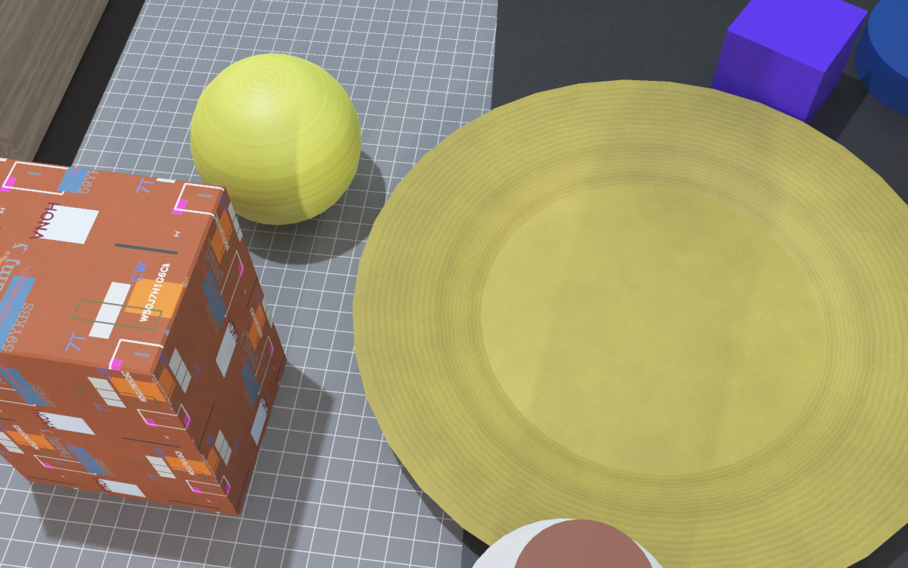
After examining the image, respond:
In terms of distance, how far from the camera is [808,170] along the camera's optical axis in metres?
0.39

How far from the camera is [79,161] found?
0.42 m

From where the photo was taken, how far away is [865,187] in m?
0.39

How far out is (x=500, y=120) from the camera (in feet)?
1.34

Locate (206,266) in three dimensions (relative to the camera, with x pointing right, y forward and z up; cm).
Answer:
(-7.0, 27.4, 0.5)

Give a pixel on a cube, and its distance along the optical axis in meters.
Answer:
(788, 53), 0.388 meters

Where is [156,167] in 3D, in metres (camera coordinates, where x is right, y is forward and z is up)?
(-0.129, 0.422, 0.050)

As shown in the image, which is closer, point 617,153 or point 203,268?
point 203,268

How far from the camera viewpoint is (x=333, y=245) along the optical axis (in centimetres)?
39.8

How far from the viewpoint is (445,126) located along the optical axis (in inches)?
16.98

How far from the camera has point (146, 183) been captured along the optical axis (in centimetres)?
28.1

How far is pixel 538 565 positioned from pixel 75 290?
14.5cm

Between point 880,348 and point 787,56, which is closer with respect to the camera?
point 880,348

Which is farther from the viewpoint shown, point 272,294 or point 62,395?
point 272,294

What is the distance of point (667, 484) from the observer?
331 millimetres

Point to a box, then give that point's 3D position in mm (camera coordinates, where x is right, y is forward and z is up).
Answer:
(131, 337), at (-84, 253, -14)

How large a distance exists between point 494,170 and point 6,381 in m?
0.20

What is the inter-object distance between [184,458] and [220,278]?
57 mm

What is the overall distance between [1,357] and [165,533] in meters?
0.10
